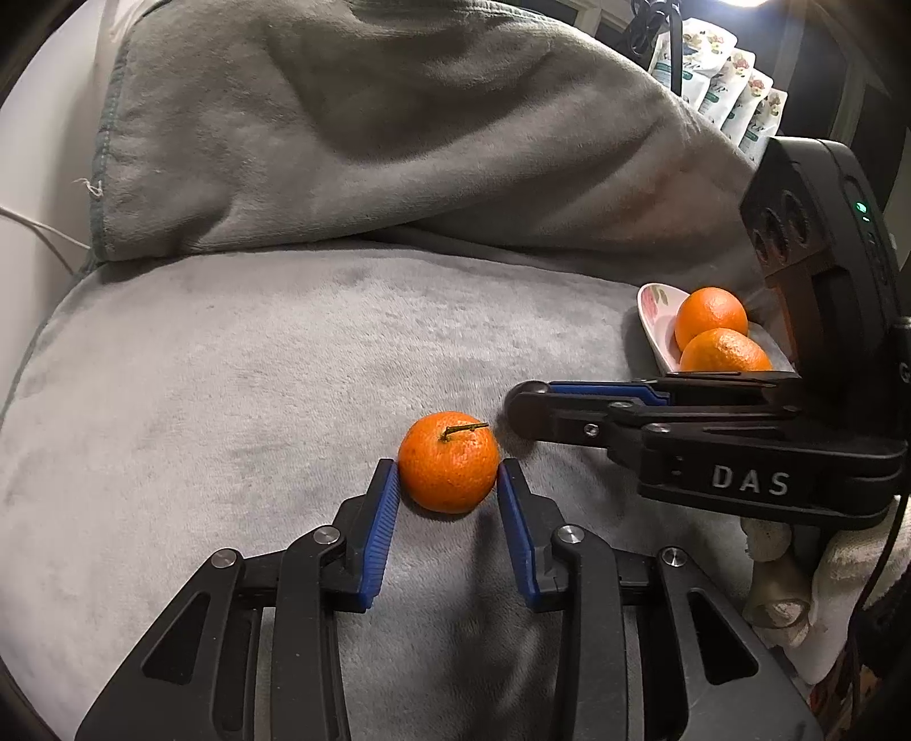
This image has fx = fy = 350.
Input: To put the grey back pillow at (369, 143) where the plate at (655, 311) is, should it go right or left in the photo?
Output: right
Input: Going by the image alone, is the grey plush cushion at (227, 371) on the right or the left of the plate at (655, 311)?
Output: left
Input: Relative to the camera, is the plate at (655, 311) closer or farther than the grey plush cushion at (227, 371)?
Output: farther
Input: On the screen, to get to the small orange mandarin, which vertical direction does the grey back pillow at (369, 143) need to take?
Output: down
